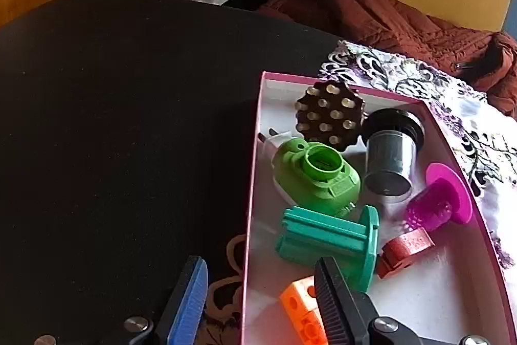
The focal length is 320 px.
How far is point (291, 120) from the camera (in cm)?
30.2
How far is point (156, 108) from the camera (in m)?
0.301
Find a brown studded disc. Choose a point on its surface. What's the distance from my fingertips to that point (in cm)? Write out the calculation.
Where the fingertips would meet: at (259, 262), depth ≈ 13.1 cm
Brown studded disc: at (329, 114), depth ≈ 25.8 cm
Ahead = object depth - fingertip depth = 25.8 - 13.1 = 12.7 cm
Right of the fingertips ≈ 5.9 cm
Down from the fingertips ≈ -9.0 cm
Straight-line distance = √(ahead² + right² + down²) = √(12.7² + 5.9² + (-9.0)²) = 16.6 cm
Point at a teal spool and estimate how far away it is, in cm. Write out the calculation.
Location: (329, 238)
Opposite edges: (278, 236), (376, 250)
Span in pixels = √((376 - 278)² + (250 - 236)²) = 99 px
Actual span ≈ 6.0 cm
Distance = focal length × actual span / span in pixels = 320 × 6.0 / 99 = 19.4 cm
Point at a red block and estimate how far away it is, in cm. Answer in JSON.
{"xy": [408, 250], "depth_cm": 18.1}
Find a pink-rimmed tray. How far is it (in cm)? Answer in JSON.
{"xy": [454, 283], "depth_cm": 20.3}
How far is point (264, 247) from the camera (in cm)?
21.0
